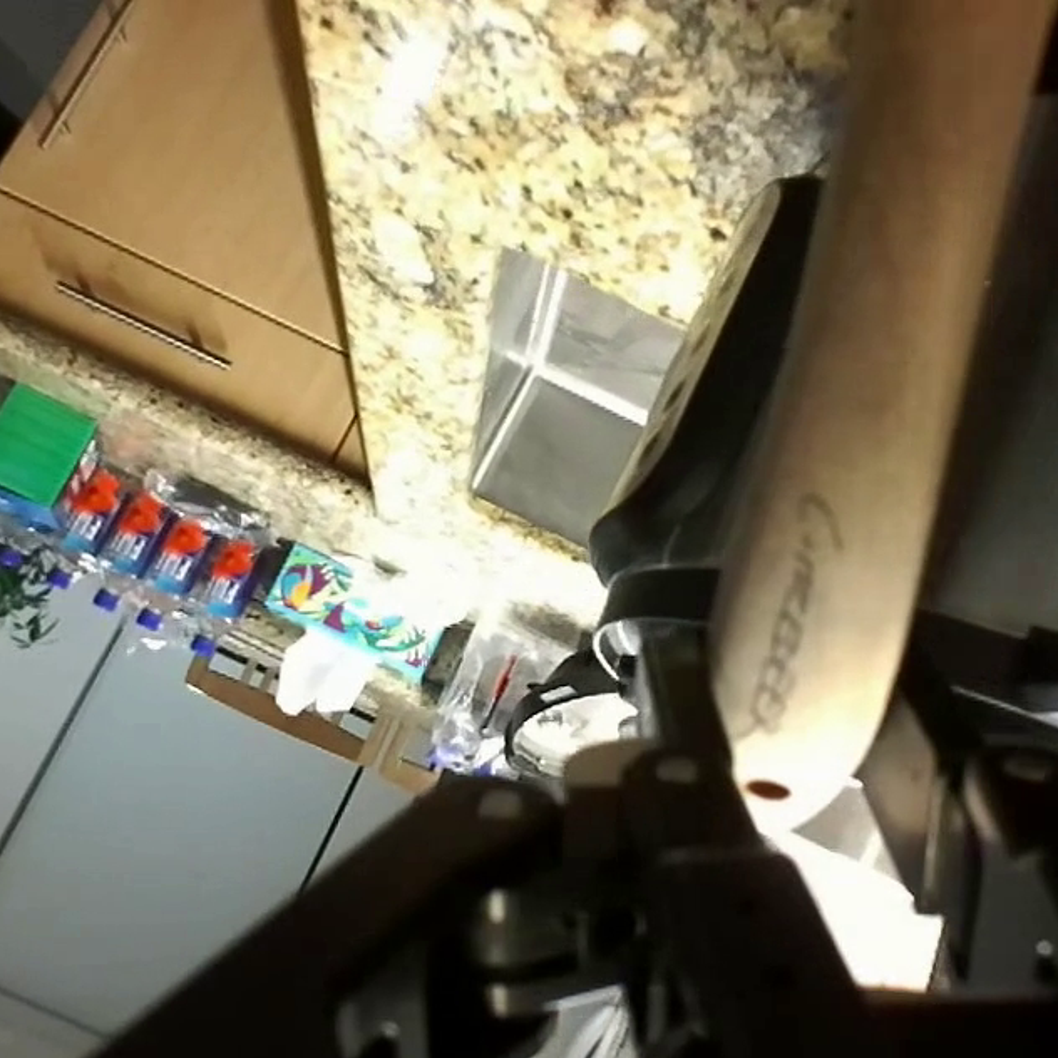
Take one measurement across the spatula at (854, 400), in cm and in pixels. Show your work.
Physical size ≈ 2.2 cm
Edge pixels: (775, 381), (954, 424)
Size in the image = sqrt((954 - 775)^2 + (424 - 381)^2) = 184 px
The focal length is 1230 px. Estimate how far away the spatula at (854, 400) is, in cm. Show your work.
Depth = focal length * physical size / size in the image = 1230 * 2.2 / 184 = 14.7 cm
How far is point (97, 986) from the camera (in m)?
4.897
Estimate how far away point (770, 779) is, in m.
0.159
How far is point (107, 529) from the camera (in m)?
1.668
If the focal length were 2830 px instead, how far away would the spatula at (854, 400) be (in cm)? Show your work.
Depth = focal length * physical size / size in the image = 2830 * 2.2 / 184 = 33.8 cm
